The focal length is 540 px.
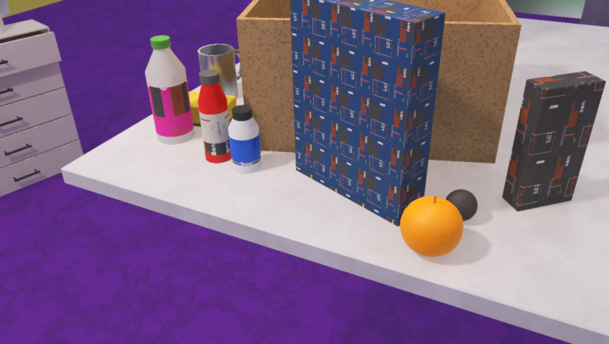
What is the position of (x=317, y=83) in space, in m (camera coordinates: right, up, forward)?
(0.017, 0.120, 0.725)

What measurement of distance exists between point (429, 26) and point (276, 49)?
27.8 cm

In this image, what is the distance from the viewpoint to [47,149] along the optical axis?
2522 millimetres

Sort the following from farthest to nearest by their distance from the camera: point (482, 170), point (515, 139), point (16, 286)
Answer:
point (16, 286) → point (482, 170) → point (515, 139)

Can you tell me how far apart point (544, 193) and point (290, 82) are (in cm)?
39.9

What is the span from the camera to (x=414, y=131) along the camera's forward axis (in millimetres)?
651

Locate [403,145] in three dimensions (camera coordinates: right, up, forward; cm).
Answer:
(12.0, 3.2, 65.0)

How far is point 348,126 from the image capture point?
2.331 feet

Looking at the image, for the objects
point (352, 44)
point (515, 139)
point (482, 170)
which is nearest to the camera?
point (352, 44)

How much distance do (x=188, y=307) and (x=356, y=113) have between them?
135.5 centimetres

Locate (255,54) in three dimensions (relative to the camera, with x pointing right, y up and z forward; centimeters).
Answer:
(-7.4, 17.8, 80.9)

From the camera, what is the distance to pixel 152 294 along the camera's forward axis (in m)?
1.901

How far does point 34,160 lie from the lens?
2497mm

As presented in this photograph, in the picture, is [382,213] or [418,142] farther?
[382,213]

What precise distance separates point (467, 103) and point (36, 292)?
5.676 ft

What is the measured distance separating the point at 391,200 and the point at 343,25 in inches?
9.09

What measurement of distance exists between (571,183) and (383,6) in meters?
0.362

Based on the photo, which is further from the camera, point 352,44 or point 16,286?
point 16,286

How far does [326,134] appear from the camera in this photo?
751mm

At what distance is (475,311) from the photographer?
2.025 ft

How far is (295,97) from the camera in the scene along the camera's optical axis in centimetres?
77.2

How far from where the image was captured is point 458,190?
707mm
